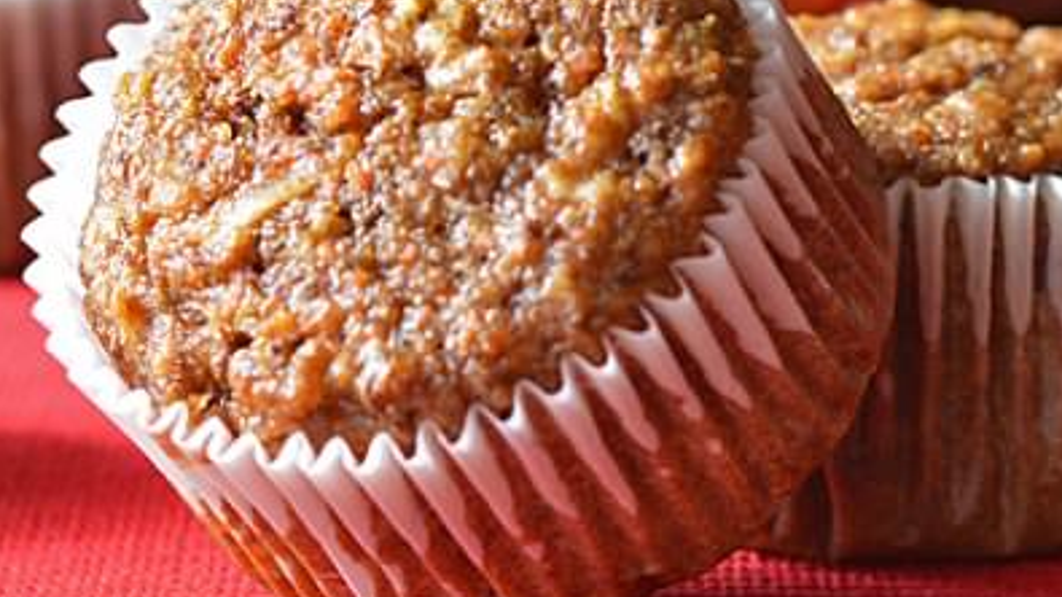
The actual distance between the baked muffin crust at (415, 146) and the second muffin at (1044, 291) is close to 7 centimeters.
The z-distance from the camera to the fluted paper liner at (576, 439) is 40 centimeters.
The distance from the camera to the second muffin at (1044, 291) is 44 centimeters.
